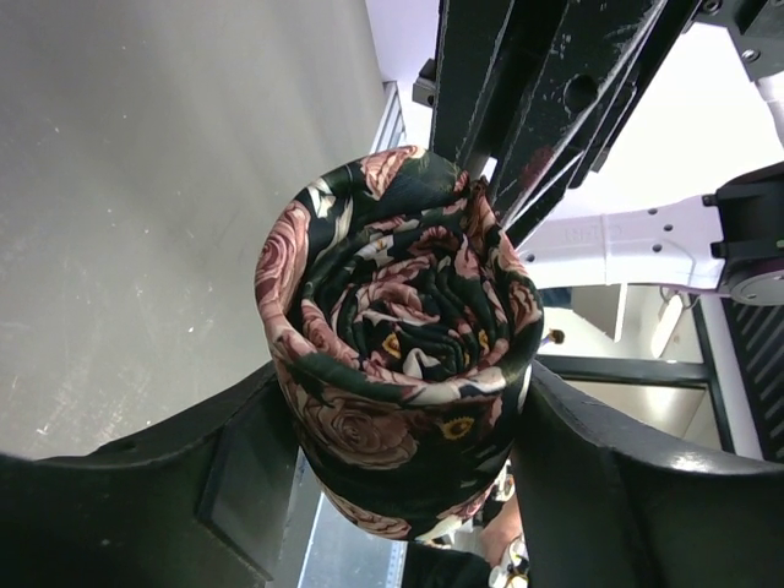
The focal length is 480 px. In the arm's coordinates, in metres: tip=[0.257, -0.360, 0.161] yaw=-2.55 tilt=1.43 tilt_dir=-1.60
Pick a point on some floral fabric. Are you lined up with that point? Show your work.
Floral fabric: pixel (398, 300)
Going straight down, the gripper lands at: (46, 350)
Offset right in the picture ≈ -0.027 m (as if seen from straight overhead; perspective puts the point's pixel right of the landing spot)
Offset up in the picture ≈ 0.016 m
Picture right, in the arm's axes = (cos(yaw), sin(yaw)) = (cos(-2.55), sin(-2.55)) = (-0.830, -0.558)
Picture up, in the arm's axes = (-sin(yaw), cos(yaw)) = (0.558, -0.830)
Move = offset right × picture right + offset up × picture up = -0.027 × (-0.830, -0.558) + 0.016 × (0.558, -0.830) = (0.031, 0.002) m
New position = tip + move = (0.257, -0.360) + (0.031, 0.002) = (0.288, -0.358) m
Length of the move = √(0.031² + 0.002²) = 0.031 m
Lined up (within 0.02 m)? 0.031 ≥ 0.02, so no
